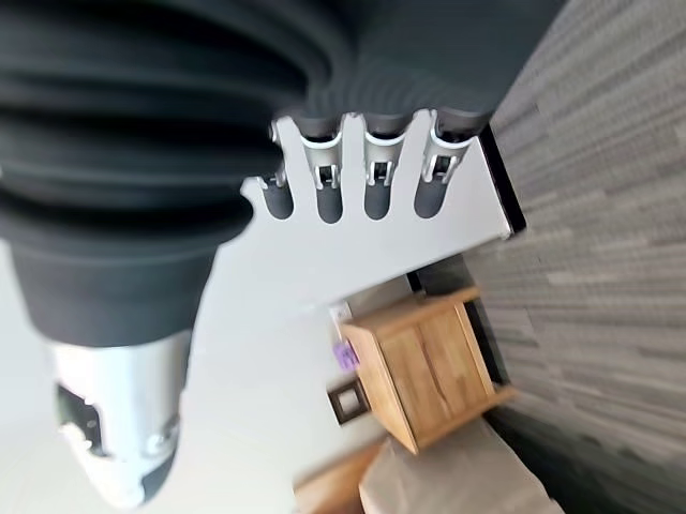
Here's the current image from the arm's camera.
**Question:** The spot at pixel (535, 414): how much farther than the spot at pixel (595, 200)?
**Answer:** 0.365 metres

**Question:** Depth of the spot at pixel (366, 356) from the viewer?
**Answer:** 1.078 metres

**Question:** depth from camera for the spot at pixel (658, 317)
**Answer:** 0.653 metres

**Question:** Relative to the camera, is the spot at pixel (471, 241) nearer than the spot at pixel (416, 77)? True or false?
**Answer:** false

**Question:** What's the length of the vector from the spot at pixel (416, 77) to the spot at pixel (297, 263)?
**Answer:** 0.607 metres

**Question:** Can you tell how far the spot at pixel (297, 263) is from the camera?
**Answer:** 0.681 metres

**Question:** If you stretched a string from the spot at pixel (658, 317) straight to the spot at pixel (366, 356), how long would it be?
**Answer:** 0.693 metres

